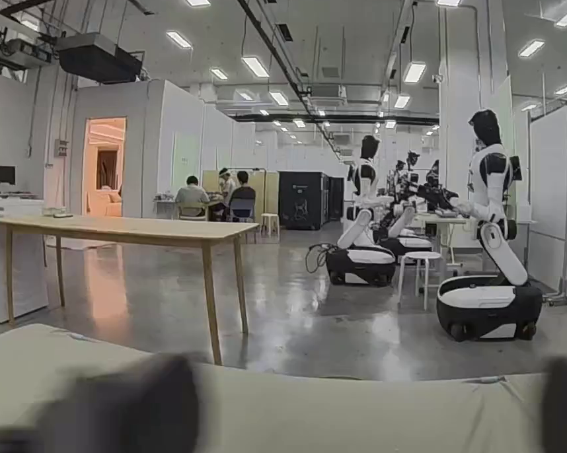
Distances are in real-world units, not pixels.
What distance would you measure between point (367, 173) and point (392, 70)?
5.712 m

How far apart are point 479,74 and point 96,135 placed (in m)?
7.641

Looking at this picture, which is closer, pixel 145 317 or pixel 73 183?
pixel 145 317

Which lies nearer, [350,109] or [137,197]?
[137,197]

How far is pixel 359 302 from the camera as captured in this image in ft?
10.785

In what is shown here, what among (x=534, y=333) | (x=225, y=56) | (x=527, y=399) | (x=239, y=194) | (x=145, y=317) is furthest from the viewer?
(x=225, y=56)

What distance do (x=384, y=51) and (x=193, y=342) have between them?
8.094 m

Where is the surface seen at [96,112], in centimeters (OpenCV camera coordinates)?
(-410.1, -226.8, 726.5)

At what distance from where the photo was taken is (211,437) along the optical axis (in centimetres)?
71.4

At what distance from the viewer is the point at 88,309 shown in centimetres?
300.5

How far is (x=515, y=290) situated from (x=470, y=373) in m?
0.683

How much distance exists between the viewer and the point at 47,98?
21.776 ft

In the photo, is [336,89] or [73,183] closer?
[73,183]

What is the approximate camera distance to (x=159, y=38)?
8.171 m

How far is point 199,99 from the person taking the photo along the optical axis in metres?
8.112

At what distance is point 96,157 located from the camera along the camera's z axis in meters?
7.530

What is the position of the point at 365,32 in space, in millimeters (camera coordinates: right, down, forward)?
(1770, -4557, 7822)

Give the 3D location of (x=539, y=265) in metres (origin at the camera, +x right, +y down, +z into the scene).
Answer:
(2.478, 0.445, 3.075)

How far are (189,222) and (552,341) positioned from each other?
252.1 centimetres

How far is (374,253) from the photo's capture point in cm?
370.9

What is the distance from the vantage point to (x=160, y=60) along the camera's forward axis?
831.1 centimetres

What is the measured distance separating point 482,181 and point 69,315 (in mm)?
3295

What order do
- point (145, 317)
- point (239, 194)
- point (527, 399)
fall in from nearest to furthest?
point (527, 399)
point (145, 317)
point (239, 194)
